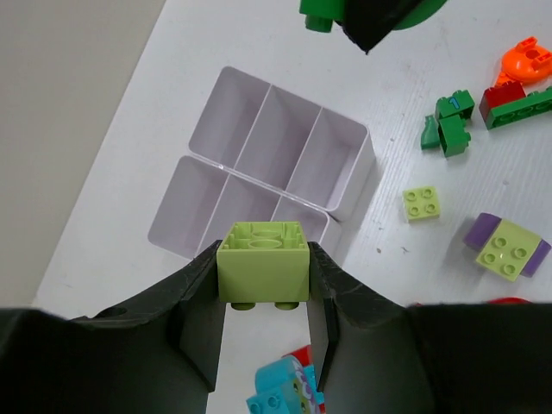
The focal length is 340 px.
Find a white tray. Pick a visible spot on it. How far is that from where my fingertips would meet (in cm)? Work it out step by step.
Where the fingertips would meet: pixel (265, 248), depth ≈ 14.9 cm
White tray: pixel (274, 157), depth ≈ 38.6 cm
Forward = object depth − fingertip depth = 38.6 − 14.9 = 23.7 cm
Right of the fingertips ≈ 0.2 cm
Down from the fingertips ≈ -7.8 cm
Distance = √(forward² + right² + down²) = √(23.7² + 0.2² + (-7.8)²) = 25.0 cm
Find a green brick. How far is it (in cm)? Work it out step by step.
Location: (420, 200)
Opposite edges: (404, 206), (437, 200)
Size in the image = √((437 − 404)² + (206 − 200)²) = 34 px
True size ≈ 3.3 cm
Depth = focal length × true size ÷ size in the image = 340 × 3.3 ÷ 34 = 33.0 cm
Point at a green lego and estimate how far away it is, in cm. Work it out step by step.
Location: (263, 258)
Opposite edges: (217, 265), (308, 265)
Size in the image = 308 − 217 = 91 px
True size ≈ 3.1 cm
Depth = focal length × true size ÷ size in the image = 340 × 3.1 ÷ 91 = 11.6 cm
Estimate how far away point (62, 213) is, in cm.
55.9
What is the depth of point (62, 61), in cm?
48.1
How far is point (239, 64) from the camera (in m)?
0.497
